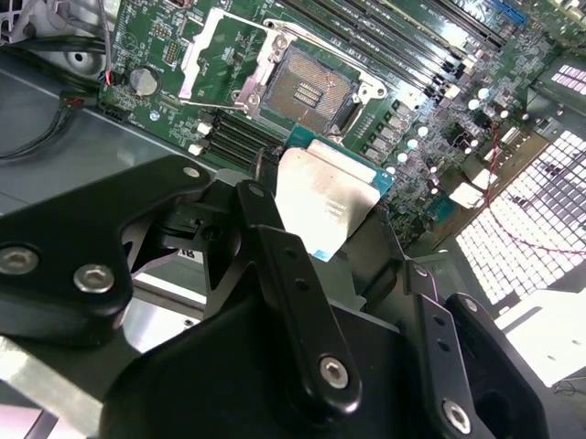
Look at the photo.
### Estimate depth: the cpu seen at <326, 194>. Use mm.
146mm

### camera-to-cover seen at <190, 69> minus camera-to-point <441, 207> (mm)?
-108mm

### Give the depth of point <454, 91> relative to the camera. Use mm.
255mm

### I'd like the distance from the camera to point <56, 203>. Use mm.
74mm

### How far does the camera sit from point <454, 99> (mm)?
276mm

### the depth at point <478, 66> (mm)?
261mm

